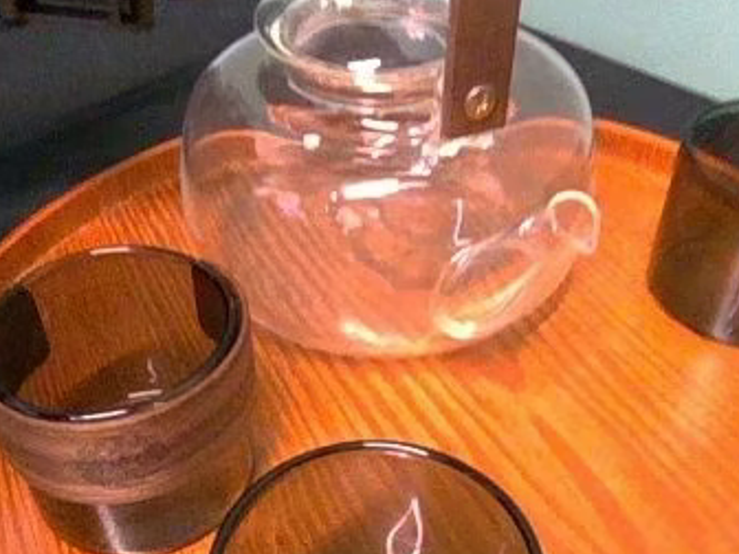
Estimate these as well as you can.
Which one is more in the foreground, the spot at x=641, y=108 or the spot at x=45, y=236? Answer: spot at x=45, y=236
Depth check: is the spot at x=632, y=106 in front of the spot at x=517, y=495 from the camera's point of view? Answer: No
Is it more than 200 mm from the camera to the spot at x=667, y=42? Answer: Yes
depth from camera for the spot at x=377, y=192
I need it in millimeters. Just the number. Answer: 250
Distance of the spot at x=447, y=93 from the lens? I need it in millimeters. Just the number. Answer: 231
